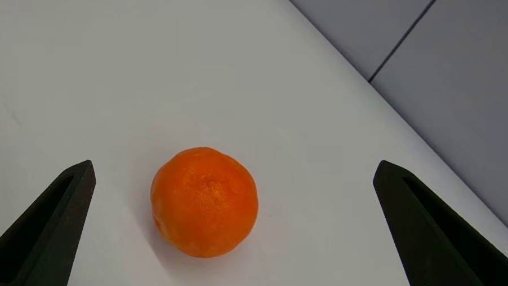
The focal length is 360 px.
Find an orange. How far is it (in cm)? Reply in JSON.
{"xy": [204, 201], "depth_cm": 23.5}
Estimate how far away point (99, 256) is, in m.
0.275
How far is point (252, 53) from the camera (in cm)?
41.6
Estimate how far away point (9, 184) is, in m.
0.291
